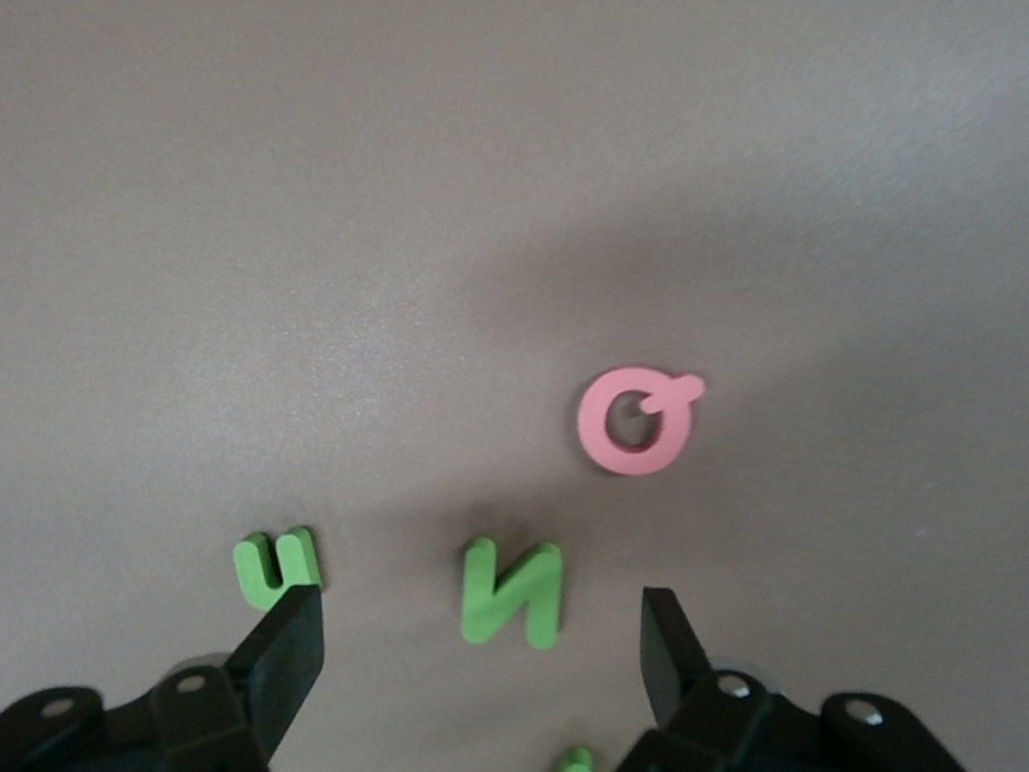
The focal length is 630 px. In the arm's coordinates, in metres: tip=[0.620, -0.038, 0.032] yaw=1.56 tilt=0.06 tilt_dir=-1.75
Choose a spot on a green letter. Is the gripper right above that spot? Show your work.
Green letter: at (531, 583)
Where the gripper would land: (491, 585)
Error right in the picture ≈ 0.012 m
Error up in the picture ≈ 0.001 m
Picture right, in the arm's axes = (cos(yaw), sin(yaw)) = (cos(1.56), sin(1.56)) = (0.011, 1.000)
Picture up, in the arm's axes = (-sin(yaw), cos(yaw)) = (-1.000, 0.011)
Move = error right × picture right + error up × picture up = 0.012 × (0.011, 1.000) + 0.001 × (-1.000, 0.011) = (-0.001, 0.012) m
New position = tip + move = (0.620, -0.038) + (-0.001, 0.012) = (0.619, -0.026) m
Distance to move = √((-0.001)² + 0.012²) = 0.012 m
Lined up (within 0.02 m)? 0.012 < 0.02, so yes
